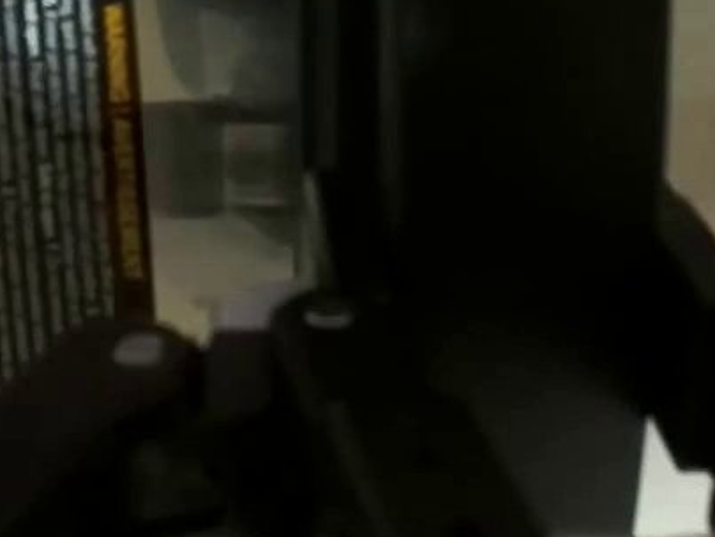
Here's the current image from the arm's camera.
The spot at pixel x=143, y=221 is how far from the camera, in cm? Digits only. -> 17.9
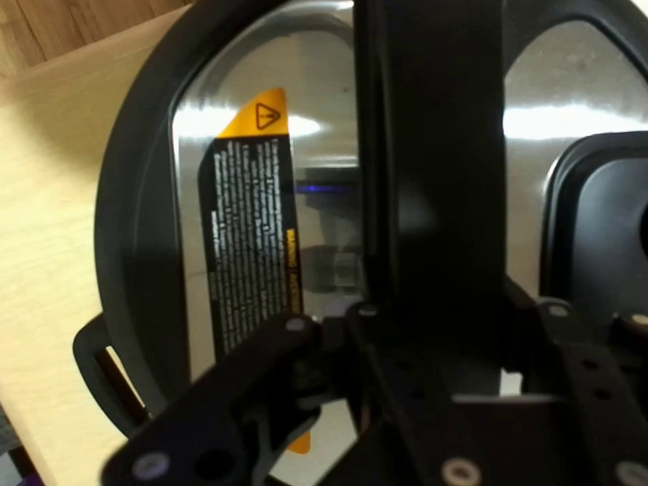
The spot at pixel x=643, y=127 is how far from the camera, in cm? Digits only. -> 18.0
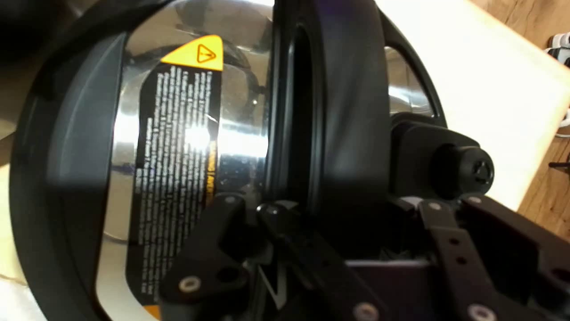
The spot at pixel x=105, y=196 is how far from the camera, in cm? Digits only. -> 14.8
